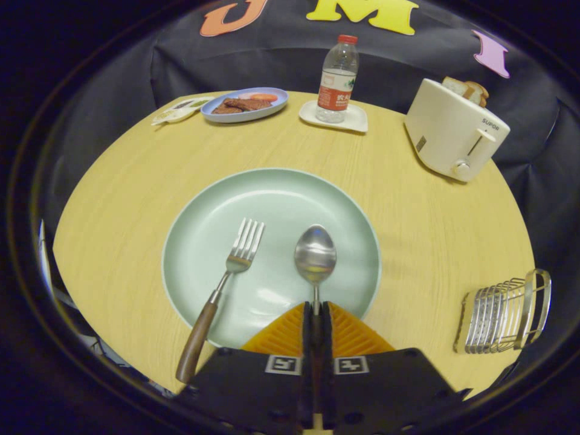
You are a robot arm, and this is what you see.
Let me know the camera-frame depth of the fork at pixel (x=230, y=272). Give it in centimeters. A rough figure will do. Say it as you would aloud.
Seventeen centimetres
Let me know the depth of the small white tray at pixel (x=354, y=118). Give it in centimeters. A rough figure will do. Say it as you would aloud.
Thirty-five centimetres
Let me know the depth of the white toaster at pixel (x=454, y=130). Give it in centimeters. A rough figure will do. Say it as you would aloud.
Eighteen centimetres
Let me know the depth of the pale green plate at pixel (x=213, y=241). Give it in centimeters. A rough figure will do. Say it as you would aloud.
Nineteen centimetres
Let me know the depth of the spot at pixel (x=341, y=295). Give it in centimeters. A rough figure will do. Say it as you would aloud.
Sixteen centimetres
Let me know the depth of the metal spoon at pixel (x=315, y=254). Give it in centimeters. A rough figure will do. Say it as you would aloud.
Sixteen centimetres
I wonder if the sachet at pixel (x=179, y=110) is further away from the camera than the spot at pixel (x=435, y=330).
Yes
